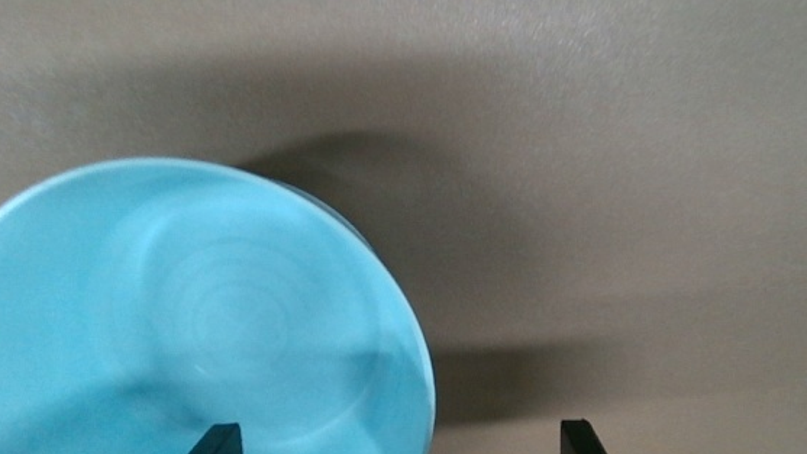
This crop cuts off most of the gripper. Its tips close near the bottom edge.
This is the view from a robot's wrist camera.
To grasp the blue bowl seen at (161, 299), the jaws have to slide left.
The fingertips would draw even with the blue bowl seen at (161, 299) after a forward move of 0.018 metres.
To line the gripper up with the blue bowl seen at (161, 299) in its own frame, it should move 0.077 metres to the left and 0.037 metres up.
